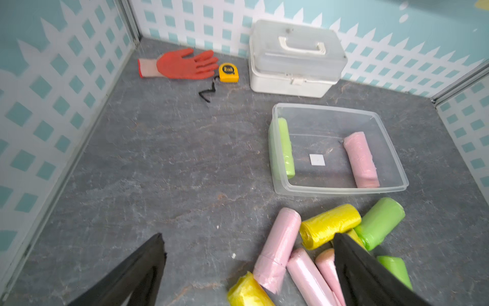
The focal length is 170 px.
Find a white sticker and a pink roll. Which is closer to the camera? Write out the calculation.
White sticker: pixel (316, 157), depth ~ 46.5 cm
Pink roll: pixel (269, 272), depth ~ 29.1 cm
Comparison: 29.1 < 46.5
Answer: pink roll
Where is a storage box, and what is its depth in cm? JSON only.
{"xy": [298, 60], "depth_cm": 44.5}
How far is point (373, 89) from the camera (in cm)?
65.4
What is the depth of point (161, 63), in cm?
49.6
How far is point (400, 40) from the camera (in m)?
0.555
